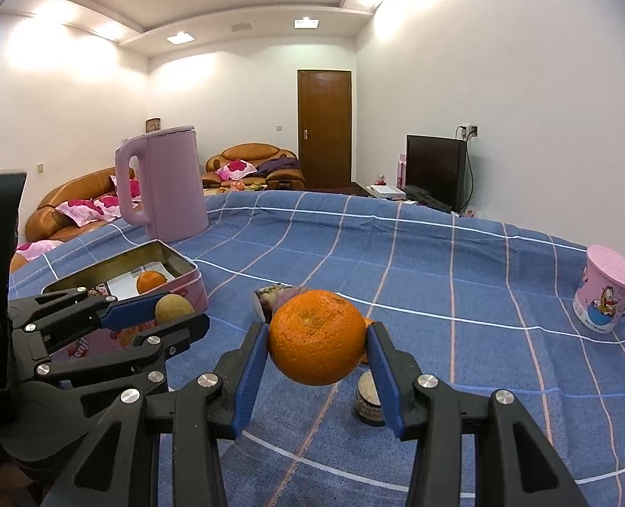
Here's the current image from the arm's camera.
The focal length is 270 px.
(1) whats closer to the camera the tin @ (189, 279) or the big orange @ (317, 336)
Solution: big orange
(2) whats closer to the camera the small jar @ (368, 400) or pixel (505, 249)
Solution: small jar @ (368, 400)
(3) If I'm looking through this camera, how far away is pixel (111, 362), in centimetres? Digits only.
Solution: 8.5
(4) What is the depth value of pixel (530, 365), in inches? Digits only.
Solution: 6.7
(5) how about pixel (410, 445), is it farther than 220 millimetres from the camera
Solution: No
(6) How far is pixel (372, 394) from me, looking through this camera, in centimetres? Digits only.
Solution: 15.0
